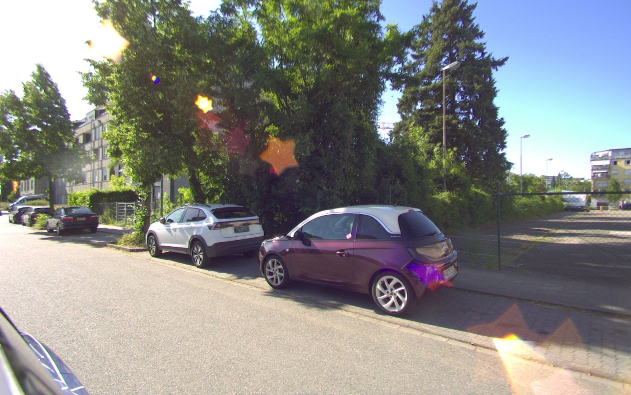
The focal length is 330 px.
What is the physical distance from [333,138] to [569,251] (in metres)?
9.22

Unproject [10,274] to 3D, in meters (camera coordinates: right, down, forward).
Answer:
(-6.72, 1.69, 7.35)

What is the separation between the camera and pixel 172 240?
875cm

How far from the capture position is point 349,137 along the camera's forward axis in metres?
11.4

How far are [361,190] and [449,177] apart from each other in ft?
34.1

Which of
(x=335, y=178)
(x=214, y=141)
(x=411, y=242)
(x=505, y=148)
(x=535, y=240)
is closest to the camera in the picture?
(x=411, y=242)

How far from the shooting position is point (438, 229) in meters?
5.07

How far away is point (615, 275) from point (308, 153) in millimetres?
8155

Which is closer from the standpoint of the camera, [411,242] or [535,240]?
[411,242]

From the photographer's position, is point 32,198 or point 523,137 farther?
point 32,198

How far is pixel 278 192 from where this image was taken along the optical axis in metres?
12.1

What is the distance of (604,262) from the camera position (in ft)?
29.8

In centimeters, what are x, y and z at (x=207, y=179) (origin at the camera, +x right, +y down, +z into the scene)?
(-542, -85, 1720)

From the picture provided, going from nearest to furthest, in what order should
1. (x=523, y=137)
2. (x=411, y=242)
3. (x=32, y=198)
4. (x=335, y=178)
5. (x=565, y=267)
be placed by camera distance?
(x=411, y=242) < (x=565, y=267) < (x=335, y=178) < (x=523, y=137) < (x=32, y=198)

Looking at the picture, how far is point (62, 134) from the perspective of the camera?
19.8 metres

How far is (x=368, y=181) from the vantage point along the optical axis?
43.2 feet

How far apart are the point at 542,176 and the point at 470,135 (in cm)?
4712

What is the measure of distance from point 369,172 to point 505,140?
72.7 feet

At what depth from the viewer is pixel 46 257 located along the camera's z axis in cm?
995

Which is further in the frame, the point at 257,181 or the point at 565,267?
the point at 257,181

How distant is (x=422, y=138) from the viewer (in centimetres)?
2238

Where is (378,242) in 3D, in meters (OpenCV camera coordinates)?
(0.98, 0.65, 4.74)

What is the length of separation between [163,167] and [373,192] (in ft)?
27.1
